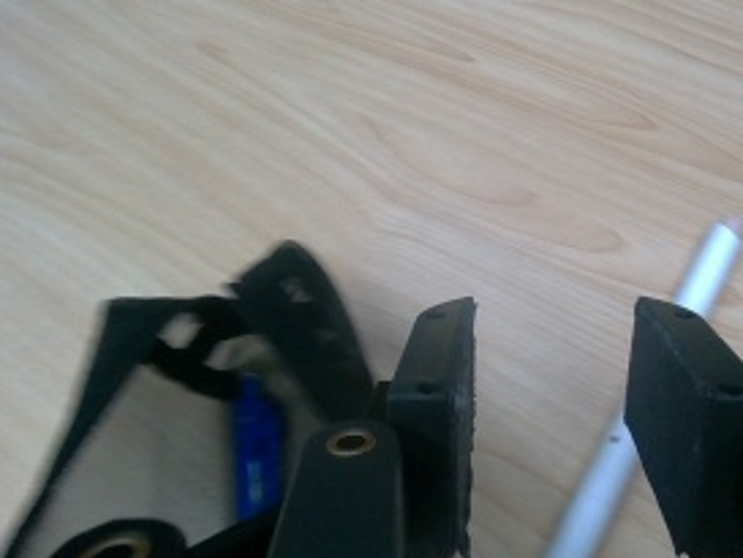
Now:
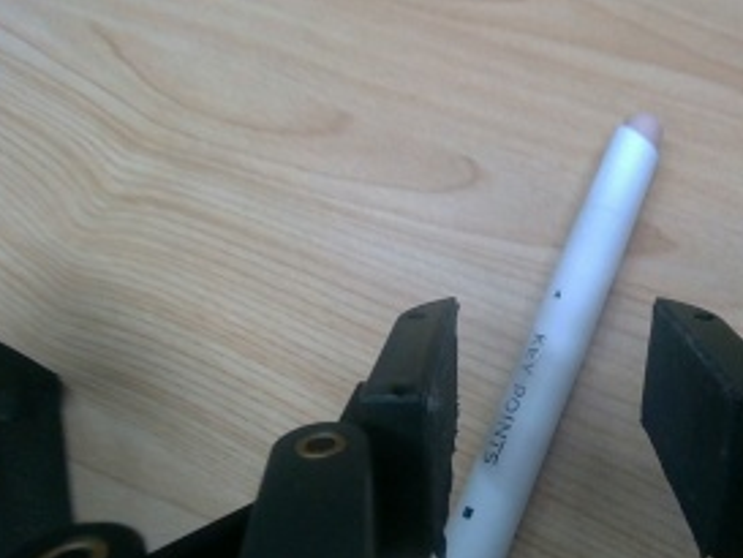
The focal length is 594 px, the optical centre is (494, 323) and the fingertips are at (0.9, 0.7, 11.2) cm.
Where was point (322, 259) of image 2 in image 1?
[520, 287]
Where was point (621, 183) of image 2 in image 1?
[715, 257]
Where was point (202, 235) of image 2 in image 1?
[441, 263]
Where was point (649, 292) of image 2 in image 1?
[728, 328]
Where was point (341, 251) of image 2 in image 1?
[533, 283]
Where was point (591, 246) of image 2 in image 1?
[693, 295]
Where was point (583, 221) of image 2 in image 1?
[688, 279]
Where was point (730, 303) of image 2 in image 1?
out of view
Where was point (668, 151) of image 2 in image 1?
out of view
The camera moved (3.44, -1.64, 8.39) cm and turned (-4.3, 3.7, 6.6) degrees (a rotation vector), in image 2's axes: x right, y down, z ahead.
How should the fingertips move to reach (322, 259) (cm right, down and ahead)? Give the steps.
Same point in image 1: (520, 287)
Lens distortion: small
Corrected for the turn = (520, 287) rotated by (4.3, -3.7, -6.6) degrees = (475, 242)
Parallax in x = 475 - 322 = 153 px
Pixels from centre = 475 - 494 = -19 px
Depth = (focal length * move right - pixels from centre * move ahead) / parallax = (594 * 3.44 - (-19) * 8.39) / 153 = (2043.36 - (-159.41)) / 153 = 2202.77 / 153 = 14.4 cm
Right of the camera = (x - centre x) * depth / focal length = (322 - 494) * 14.4 / 594 = -4.2 cm
Down from the camera = (y - centre y) * depth / focal length = (259 - 323) * 14.4 / 594 = -1.6 cm
Offset = (right, down, depth) - fingertips = (-4.2, -1.6, 14.4) - (0.9, 0.7, 11.2) = (-5.1, -2.3, 3.2) cm
Between the fingers? no
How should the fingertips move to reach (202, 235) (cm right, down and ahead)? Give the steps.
Same point in image 1: (441, 263)
Lens distortion: small
Corrected for the turn = (441, 263) rotated by (4.3, -3.7, -6.6) degrees = (392, 226)
Parallax in x = 392 - 202 = 190 px
Pixels from centre = 392 - 494 = -102 px
Depth = (focal length * move right - pixels from centre * move ahead) / parallax = (594 * 3.44 - (-102) * 8.39) / 190 = (2043.36 - (-855.78)) / 190 = 2899.14 / 190 = 15.3 cm
Right of the camera = (x - centre x) * depth / focal length = (202 - 494) * 15.3 / 594 = -7.5 cm
Down from the camera = (y - centre y) * depth / focal length = (235 - 323) * 15.3 / 594 = -2.3 cm
Offset = (right, down, depth) - fingertips = (-7.5, -2.3, 15.3) - (0.9, 0.7, 11.2) = (-8.4, -3.0, 4.1) cm
Between the fingers? no
